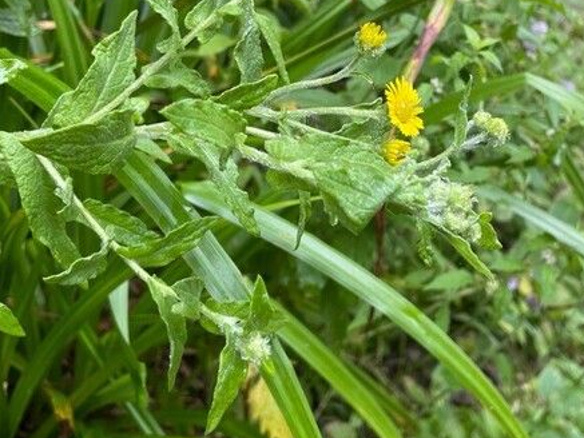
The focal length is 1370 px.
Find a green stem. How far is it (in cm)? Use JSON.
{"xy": [190, 39], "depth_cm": 82.0}
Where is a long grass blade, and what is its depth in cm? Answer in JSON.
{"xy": [397, 317], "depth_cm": 102.7}
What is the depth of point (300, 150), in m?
0.771
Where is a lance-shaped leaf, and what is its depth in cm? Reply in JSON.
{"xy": [338, 174], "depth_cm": 76.1}
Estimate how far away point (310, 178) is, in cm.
76.9
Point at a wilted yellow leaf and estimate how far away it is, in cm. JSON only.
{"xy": [267, 414], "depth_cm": 122.4}
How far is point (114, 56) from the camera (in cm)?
79.0
